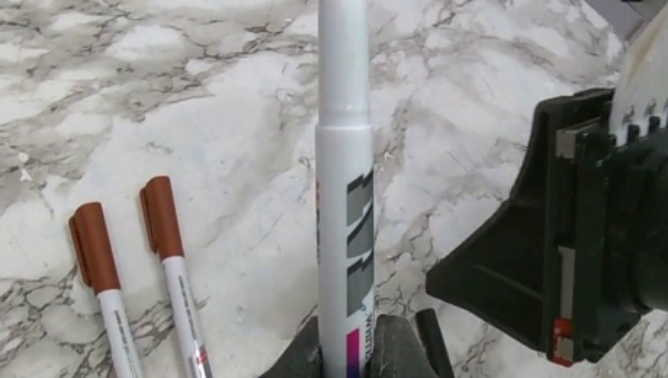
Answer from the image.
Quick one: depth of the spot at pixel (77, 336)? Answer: About 26.7 centimeters
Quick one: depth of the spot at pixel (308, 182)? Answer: About 35.5 centimeters
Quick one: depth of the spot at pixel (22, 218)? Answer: About 28.2 centimeters
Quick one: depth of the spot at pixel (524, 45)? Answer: About 51.1 centimeters
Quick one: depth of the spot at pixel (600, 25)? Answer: About 58.1 centimeters
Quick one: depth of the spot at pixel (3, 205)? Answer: About 28.2 centimeters
